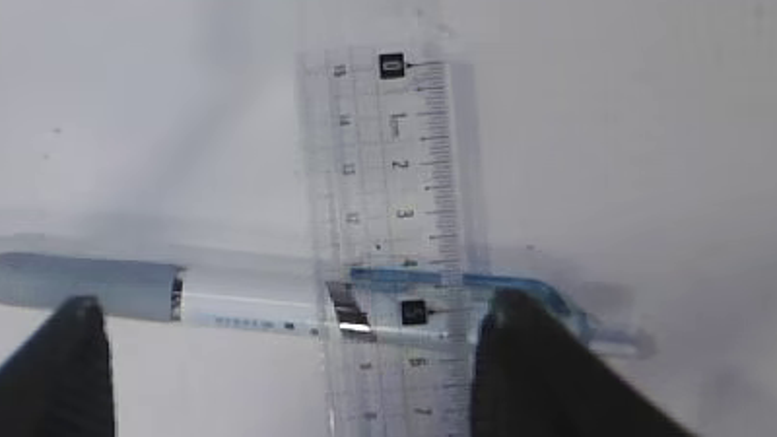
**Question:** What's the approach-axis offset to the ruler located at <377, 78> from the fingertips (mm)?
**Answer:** 89

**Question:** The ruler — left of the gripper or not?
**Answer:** no

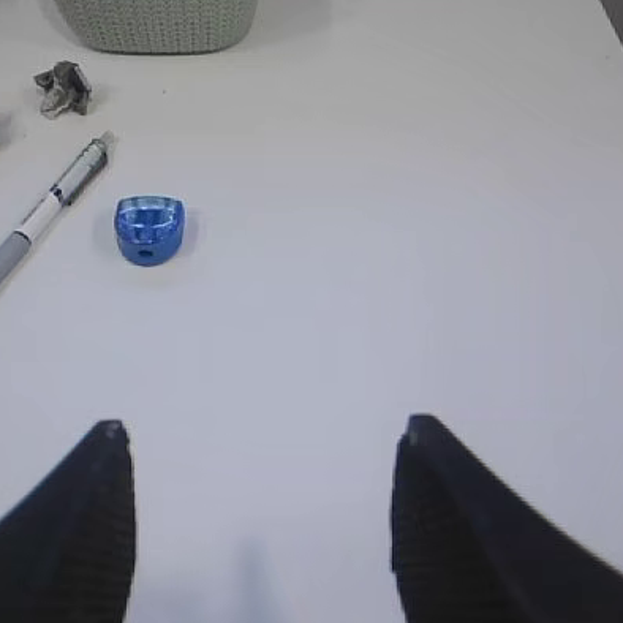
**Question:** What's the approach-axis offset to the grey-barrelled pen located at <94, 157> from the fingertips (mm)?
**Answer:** 356

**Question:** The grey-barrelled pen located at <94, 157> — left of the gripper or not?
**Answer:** yes

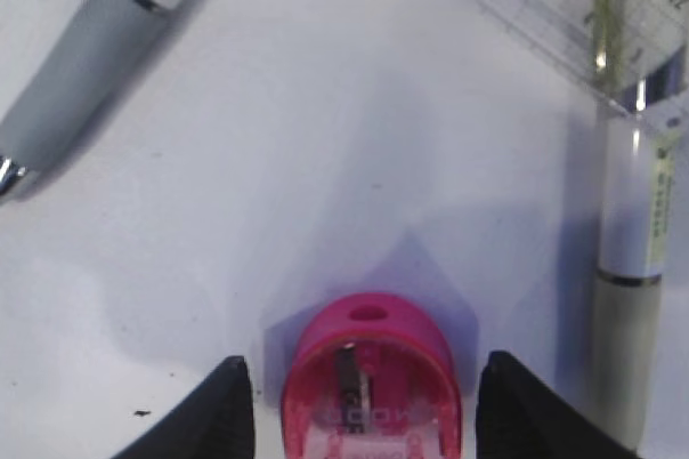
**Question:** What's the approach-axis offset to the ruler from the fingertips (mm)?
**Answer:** 9

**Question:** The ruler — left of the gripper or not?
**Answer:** no

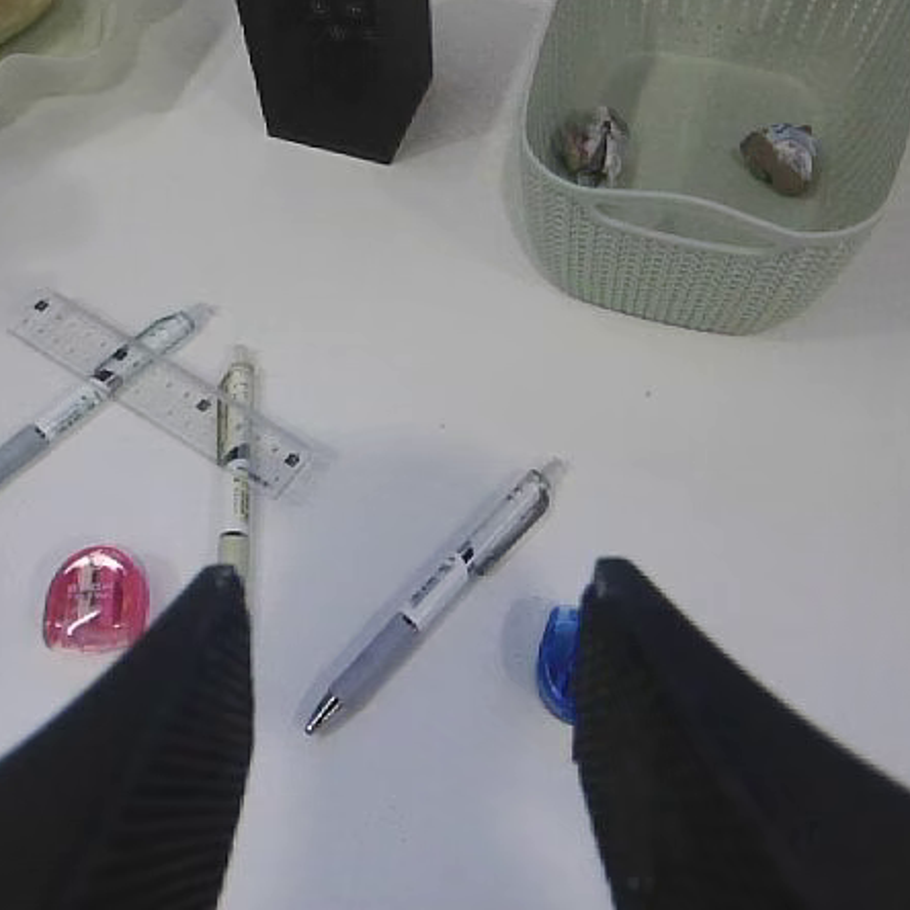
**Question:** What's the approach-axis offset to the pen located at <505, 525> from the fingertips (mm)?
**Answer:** 251

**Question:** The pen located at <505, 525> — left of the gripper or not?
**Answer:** no

